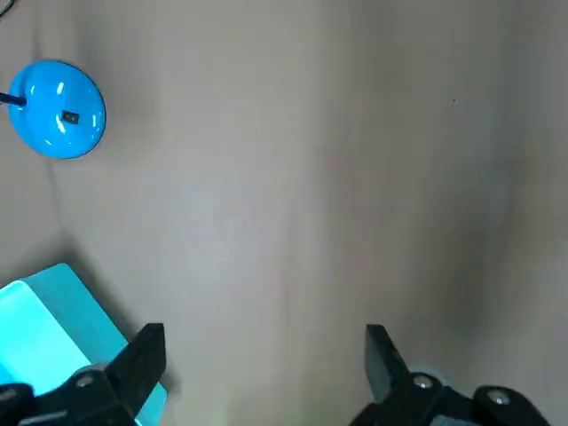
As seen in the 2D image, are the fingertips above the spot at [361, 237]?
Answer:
no
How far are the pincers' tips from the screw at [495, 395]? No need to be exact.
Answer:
0.09 m
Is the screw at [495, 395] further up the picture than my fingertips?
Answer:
no
